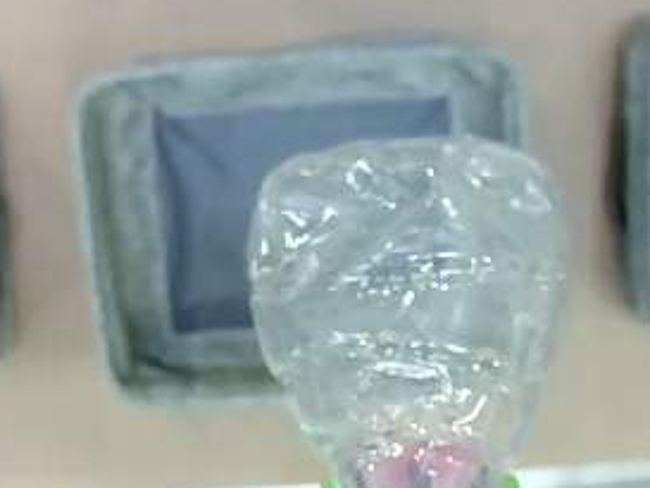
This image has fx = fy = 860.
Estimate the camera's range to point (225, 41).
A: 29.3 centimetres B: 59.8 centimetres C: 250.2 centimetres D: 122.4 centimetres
B: 59.8 centimetres
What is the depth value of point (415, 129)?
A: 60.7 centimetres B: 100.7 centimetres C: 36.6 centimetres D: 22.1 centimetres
A: 60.7 centimetres
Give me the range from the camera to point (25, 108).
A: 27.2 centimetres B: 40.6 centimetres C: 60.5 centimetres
C: 60.5 centimetres
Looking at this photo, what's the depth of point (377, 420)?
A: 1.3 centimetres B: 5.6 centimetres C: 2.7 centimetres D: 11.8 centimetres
D: 11.8 centimetres
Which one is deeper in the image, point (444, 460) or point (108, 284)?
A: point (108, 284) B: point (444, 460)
A: point (108, 284)
